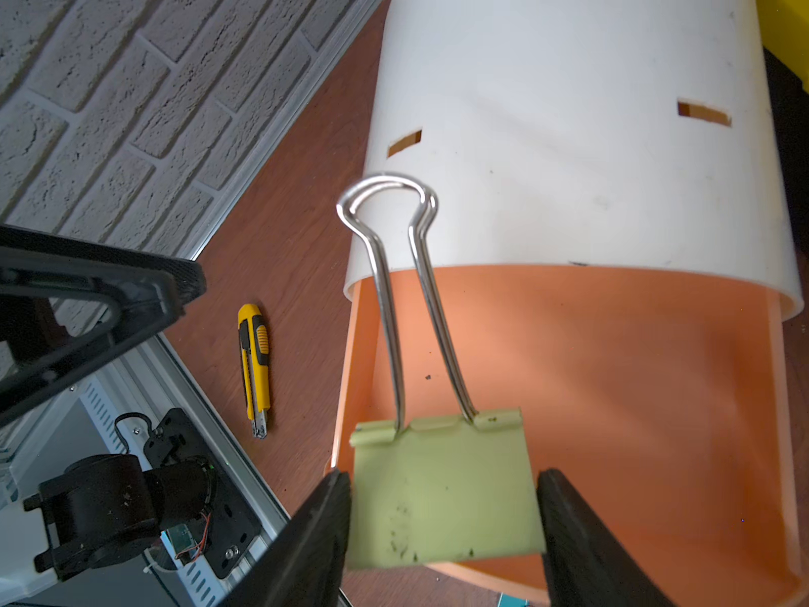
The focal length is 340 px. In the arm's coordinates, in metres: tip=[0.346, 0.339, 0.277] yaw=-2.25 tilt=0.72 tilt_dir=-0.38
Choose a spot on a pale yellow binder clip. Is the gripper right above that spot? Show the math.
Pale yellow binder clip: pixel (441, 493)
Spot straight below the gripper: (448, 492)
Offset right in the picture: about 0.001 m
Offset up in the picture: about 0.002 m
Picture right, in the arm's axes = (cos(yaw), sin(yaw)) = (cos(-2.25), sin(-2.25)) = (-0.628, -0.778)
Picture up, in the arm's axes = (-sin(yaw), cos(yaw)) = (0.778, -0.628)
Move = offset right * picture right + offset up * picture up = 0.001 * (-0.628, -0.778) + 0.002 * (0.778, -0.628) = (0.001, -0.002) m
Target = tip + move = (0.346, 0.339) + (0.001, -0.002) = (0.347, 0.337) m
Length of the move = sqrt(0.001^2 + (-0.002)^2) = 0.002 m
Lined up (within 0.02 m)? 0.002 < 0.02, so yes
